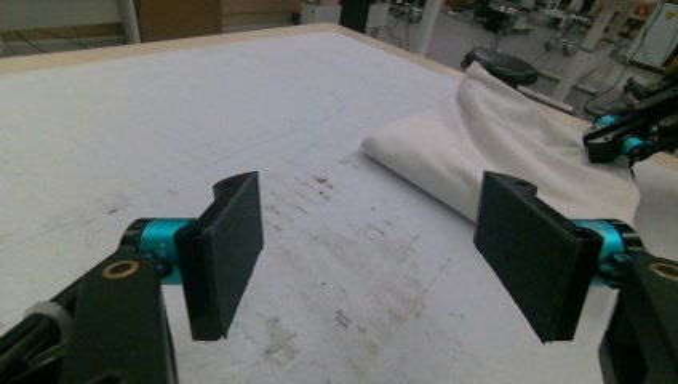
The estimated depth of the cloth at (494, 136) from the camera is 0.300 m.
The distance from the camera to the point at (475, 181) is 0.232 m.
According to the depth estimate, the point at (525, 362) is 0.160 m from the camera.
